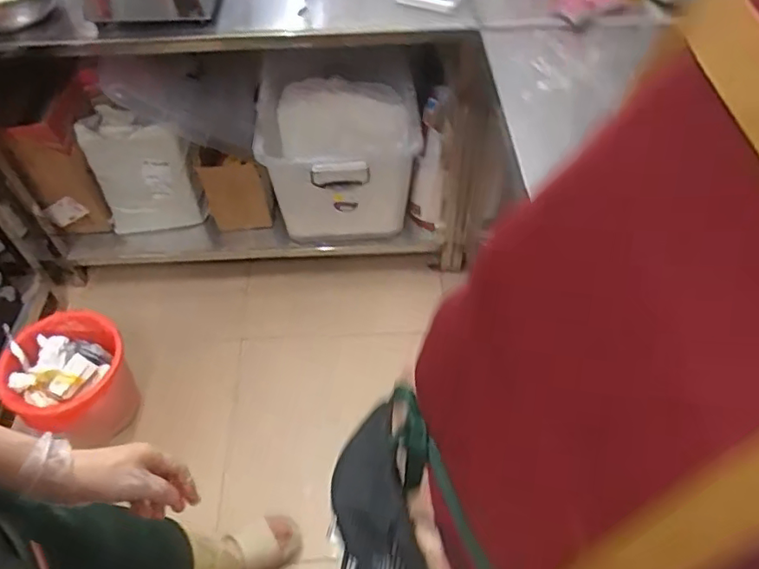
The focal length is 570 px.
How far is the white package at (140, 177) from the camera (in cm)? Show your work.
Endpoints: (107, 104), (144, 232)
Real size ~ 38.7 cm
Size in pixels = sqrt((144 - 107)**2 + (232 - 104)**2) = 133 px
Depth = focal length * real size / size in pixels = 570 * 38.7 / 133 = 165.9 cm
